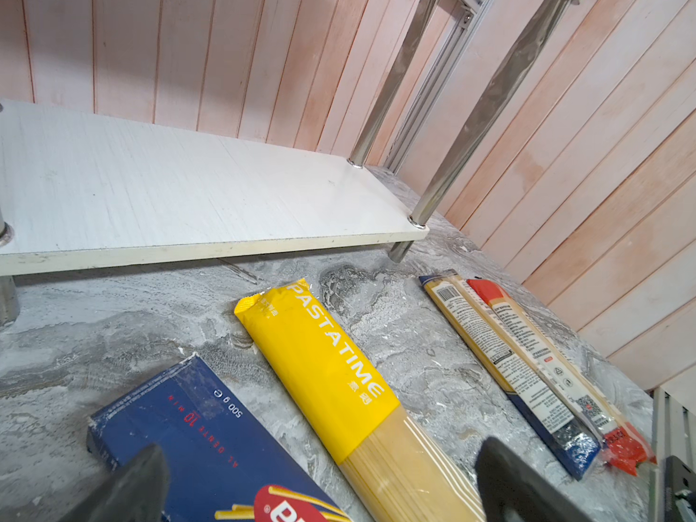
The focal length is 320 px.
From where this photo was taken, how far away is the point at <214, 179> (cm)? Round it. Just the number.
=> 32
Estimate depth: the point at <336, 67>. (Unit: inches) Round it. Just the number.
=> 26
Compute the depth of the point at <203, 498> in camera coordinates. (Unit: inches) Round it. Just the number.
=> 6
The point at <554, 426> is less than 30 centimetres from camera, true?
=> Nope.
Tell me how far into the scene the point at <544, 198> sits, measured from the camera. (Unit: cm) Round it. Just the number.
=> 73
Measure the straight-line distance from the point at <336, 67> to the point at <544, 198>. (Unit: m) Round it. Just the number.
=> 0.51
